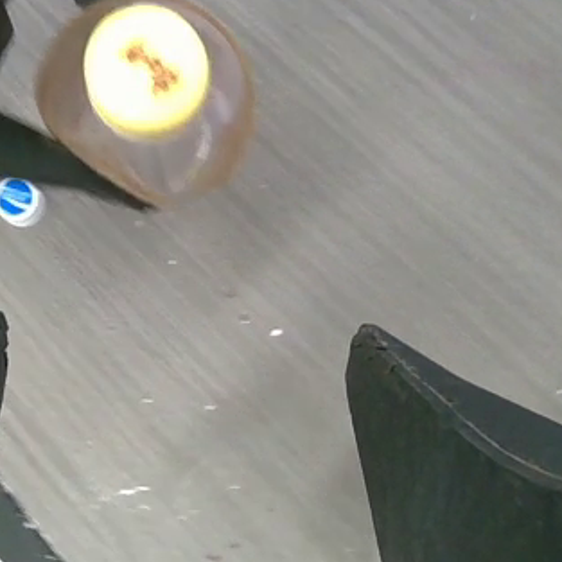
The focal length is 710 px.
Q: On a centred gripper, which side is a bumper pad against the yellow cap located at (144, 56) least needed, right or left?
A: Right
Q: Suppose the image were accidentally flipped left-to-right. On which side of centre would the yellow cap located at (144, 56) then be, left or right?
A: Right
